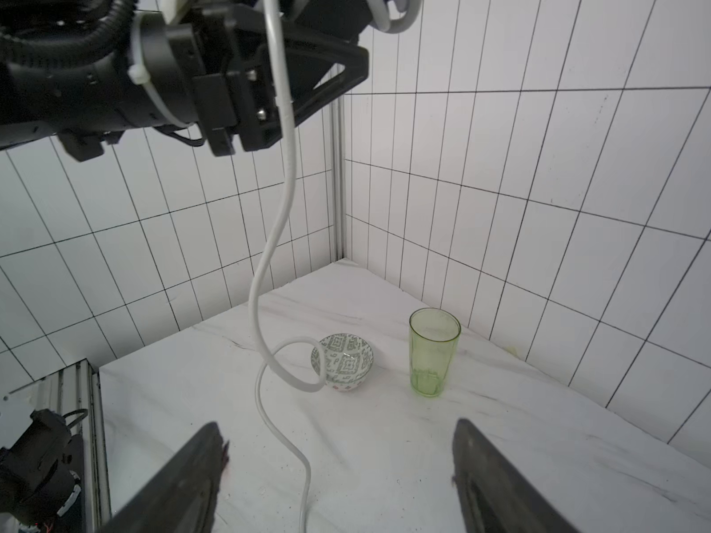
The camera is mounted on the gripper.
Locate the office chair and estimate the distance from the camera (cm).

Not in frame

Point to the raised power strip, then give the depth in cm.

No raised power strip visible

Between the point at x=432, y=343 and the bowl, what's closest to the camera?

point at x=432, y=343

